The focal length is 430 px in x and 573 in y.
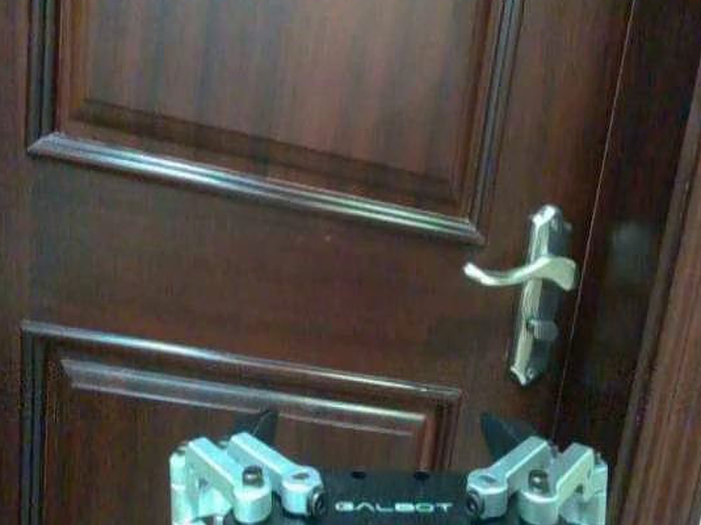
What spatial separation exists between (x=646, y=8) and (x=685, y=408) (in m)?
0.298

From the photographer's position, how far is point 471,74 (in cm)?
45.9

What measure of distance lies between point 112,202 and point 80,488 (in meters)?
0.243

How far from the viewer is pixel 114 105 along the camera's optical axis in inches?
17.06

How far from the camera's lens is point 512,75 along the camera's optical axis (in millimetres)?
462

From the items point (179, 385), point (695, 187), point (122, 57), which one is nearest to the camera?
point (695, 187)

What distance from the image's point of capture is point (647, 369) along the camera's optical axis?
0.393 m

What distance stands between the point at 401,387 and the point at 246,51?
12.47 inches

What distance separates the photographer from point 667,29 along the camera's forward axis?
41.1cm

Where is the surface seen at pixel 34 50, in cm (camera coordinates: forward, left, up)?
(42.1, 30.0, 15.1)

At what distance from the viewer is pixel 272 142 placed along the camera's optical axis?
451 millimetres

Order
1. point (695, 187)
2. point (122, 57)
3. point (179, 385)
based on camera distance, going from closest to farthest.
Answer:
point (695, 187)
point (122, 57)
point (179, 385)

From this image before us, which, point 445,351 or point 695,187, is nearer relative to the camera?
point 695,187

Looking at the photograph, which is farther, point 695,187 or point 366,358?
point 366,358

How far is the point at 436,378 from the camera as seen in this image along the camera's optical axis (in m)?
0.496

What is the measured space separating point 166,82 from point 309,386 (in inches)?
11.00

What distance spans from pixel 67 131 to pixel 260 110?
18.8 centimetres

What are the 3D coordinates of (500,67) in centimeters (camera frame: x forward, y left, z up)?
(46.0, -16.0, 15.6)

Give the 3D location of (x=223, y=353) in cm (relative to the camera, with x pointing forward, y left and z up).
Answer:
(47.2, 13.8, -7.5)

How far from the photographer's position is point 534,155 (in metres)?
0.473

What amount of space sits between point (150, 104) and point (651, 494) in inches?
22.00

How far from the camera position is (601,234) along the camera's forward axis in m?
0.461

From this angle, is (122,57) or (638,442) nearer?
(638,442)
